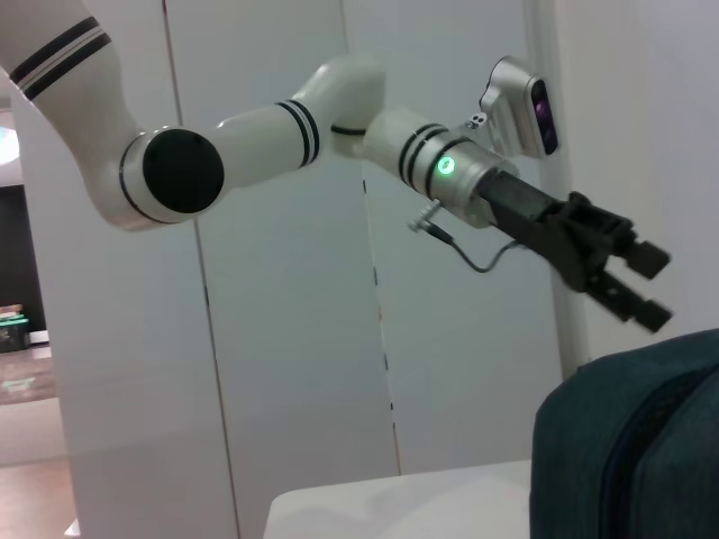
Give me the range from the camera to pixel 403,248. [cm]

approximately 158.6 cm

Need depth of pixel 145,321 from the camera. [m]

approximately 1.603 m

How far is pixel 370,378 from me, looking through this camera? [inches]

approximately 63.7 in

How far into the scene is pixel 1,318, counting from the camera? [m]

approximately 4.184 m

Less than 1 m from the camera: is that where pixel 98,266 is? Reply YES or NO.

NO

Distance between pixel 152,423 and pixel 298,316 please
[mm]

approximately 430 mm

